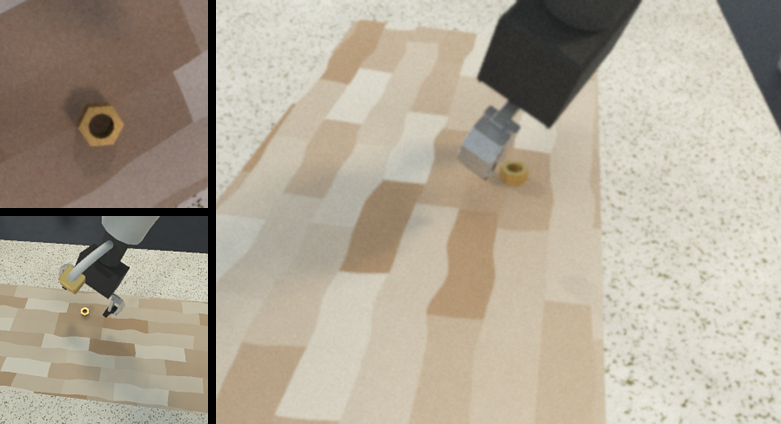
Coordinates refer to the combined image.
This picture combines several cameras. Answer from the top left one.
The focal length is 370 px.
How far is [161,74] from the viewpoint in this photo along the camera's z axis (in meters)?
0.192

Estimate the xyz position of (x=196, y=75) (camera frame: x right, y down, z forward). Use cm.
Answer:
(4.9, -1.5, 19.6)

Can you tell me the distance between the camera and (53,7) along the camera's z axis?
178 mm

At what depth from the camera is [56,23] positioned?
17.9cm

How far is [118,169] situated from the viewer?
0.651 feet

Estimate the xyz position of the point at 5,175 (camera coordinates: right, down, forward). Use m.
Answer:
(-0.048, 0.035, 0.189)

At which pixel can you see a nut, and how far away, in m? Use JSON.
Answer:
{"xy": [108, 132], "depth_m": 0.188}

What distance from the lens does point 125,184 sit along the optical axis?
7.91 inches

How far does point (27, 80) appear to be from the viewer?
0.182 meters

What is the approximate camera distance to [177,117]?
0.651 ft

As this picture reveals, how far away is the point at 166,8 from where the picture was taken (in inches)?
7.34
